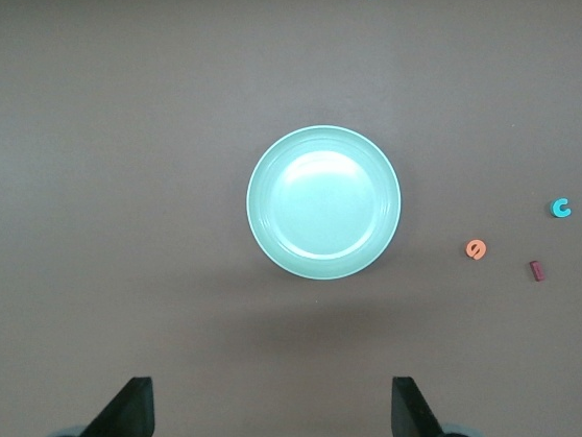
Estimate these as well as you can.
For pointing at the plate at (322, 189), the required shift in the wrist image is up.
The left/right gap between the gripper fingers and the plate measures 41 mm to the right.
Measured along the approach axis, the fingertips are short of the plate by 382 mm.
